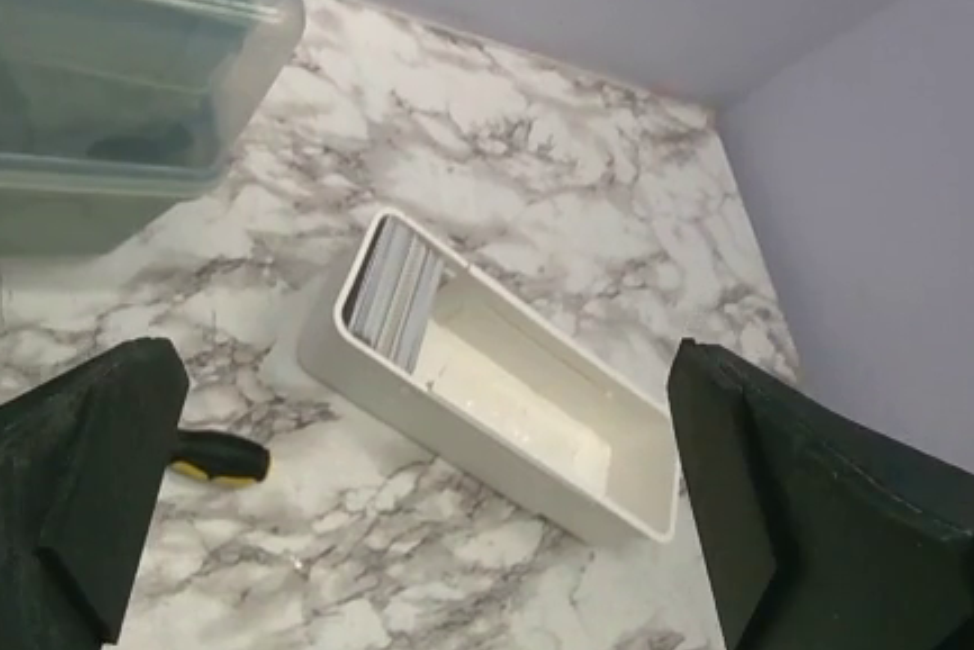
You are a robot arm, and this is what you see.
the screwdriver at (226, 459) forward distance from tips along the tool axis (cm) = 11.9
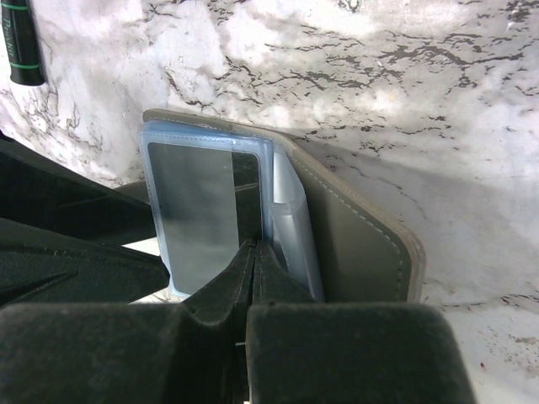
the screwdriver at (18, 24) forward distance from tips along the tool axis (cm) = 14.0
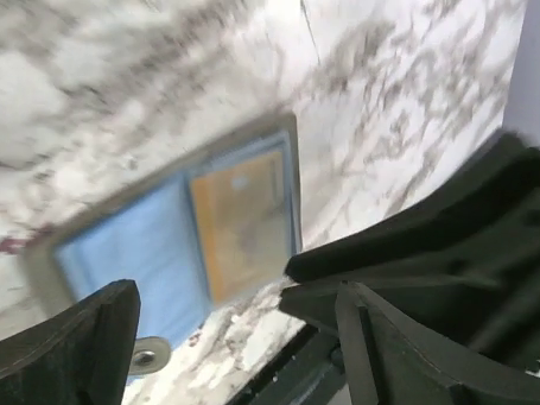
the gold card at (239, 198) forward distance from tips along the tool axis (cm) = 10.0
